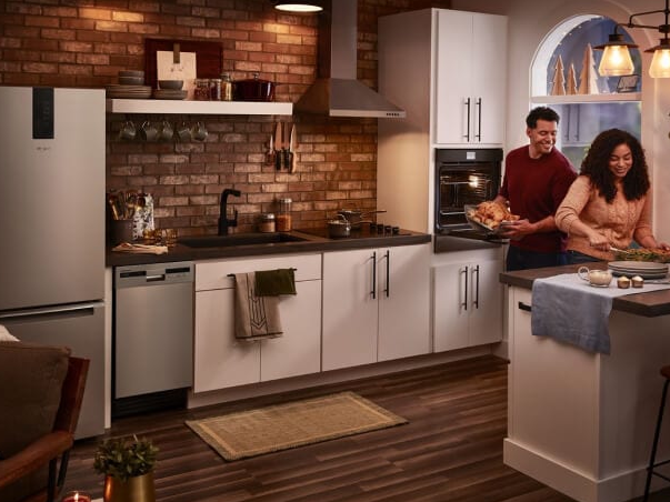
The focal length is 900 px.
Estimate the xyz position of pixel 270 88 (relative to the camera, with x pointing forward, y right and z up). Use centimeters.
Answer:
(578, -41, 104)

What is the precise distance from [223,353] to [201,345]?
165 mm

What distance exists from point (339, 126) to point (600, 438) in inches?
128

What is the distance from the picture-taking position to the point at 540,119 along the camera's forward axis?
6107mm

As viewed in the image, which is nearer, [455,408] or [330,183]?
[455,408]

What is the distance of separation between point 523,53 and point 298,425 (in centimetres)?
312

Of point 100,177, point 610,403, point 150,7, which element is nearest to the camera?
point 610,403

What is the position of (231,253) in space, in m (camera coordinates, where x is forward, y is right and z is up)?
(5.38, -0.62, -0.02)

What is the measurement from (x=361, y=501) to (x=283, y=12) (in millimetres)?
3497

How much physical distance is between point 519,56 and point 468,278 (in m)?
1.63

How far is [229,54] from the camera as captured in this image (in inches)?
236

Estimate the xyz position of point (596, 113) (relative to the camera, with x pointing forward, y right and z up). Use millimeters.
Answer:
(6351, 1834, 964)

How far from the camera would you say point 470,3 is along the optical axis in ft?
22.4

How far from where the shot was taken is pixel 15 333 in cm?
461

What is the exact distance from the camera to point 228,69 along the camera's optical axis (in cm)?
598

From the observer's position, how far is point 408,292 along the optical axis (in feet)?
20.3

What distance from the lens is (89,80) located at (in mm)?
5477

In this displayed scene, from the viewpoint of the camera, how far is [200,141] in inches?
229

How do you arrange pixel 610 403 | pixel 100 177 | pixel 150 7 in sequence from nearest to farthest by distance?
pixel 610 403 < pixel 100 177 < pixel 150 7

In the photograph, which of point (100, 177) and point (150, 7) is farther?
point (150, 7)

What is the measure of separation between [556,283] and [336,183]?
2653mm

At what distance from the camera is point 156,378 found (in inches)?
205
